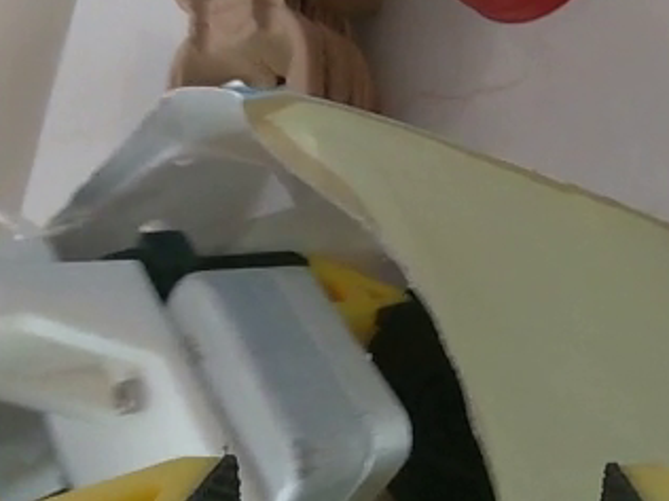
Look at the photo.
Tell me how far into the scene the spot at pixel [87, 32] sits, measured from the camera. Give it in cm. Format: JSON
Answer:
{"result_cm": 72.4}
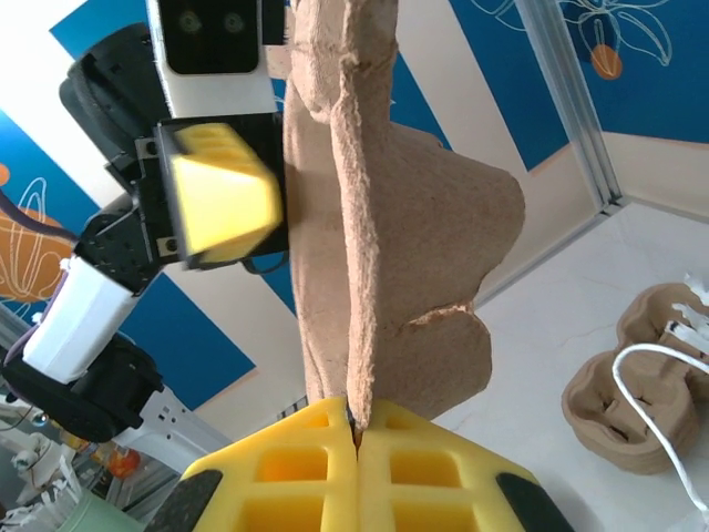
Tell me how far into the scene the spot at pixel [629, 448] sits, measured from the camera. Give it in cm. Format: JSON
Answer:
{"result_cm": 41.2}
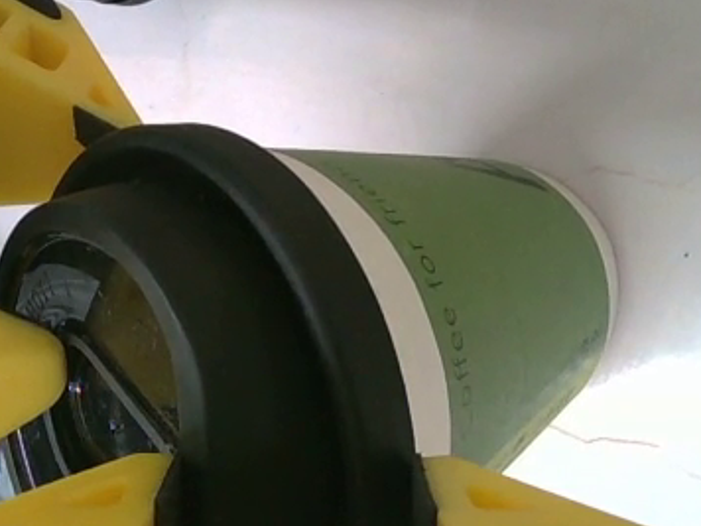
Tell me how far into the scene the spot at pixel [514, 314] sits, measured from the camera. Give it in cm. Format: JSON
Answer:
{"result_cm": 13.4}
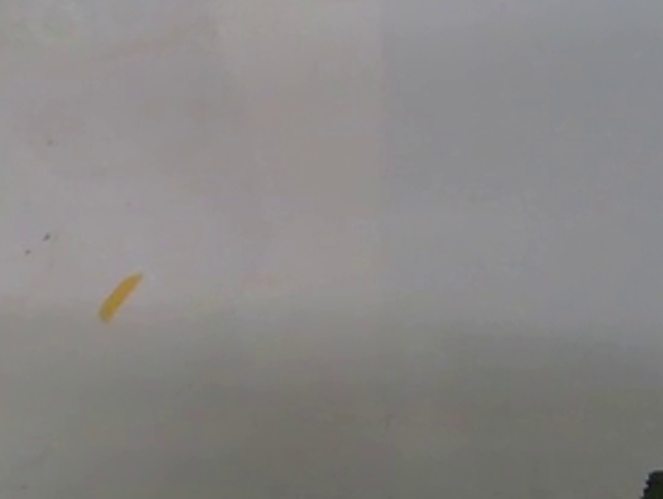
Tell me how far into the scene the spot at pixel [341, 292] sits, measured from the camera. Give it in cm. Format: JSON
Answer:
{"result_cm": 18.6}
